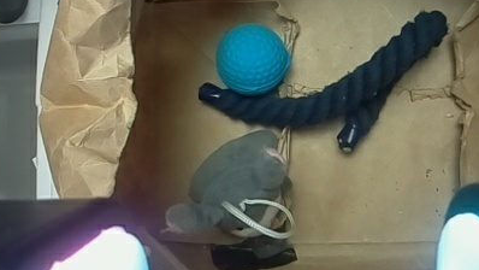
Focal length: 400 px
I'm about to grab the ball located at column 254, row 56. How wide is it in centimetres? 4.2 cm
